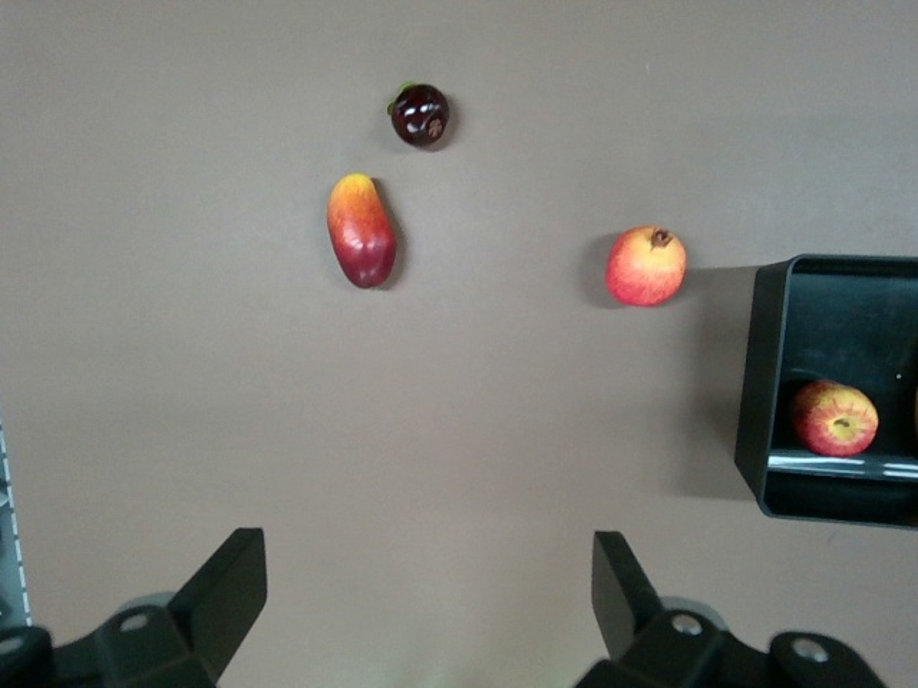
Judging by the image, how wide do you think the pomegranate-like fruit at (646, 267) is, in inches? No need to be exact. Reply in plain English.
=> The pomegranate-like fruit at (646, 267) is approximately 3 inches in width.
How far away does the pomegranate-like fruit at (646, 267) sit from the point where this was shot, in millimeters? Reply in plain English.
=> The estimated depth of the pomegranate-like fruit at (646, 267) from the camera is 521 millimeters.
